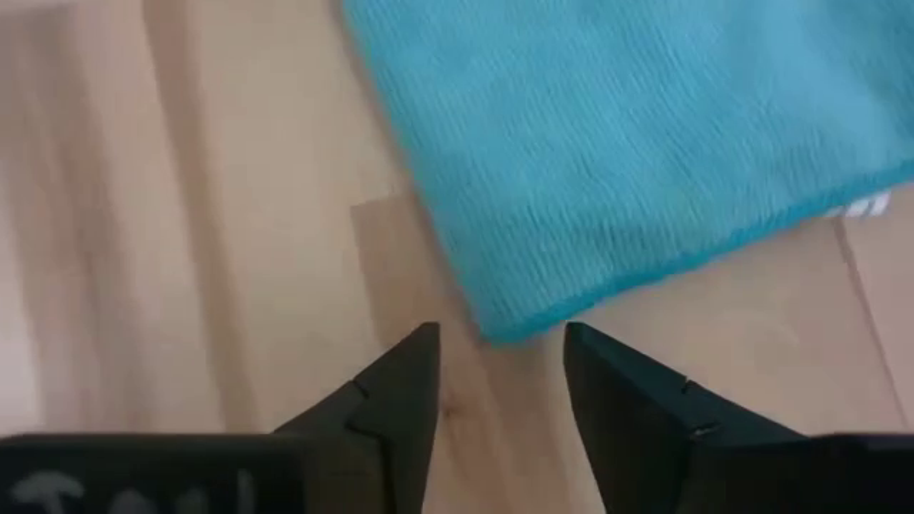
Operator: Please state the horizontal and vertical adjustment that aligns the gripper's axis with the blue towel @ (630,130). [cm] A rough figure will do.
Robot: right 3 centimetres and up 5 centimetres
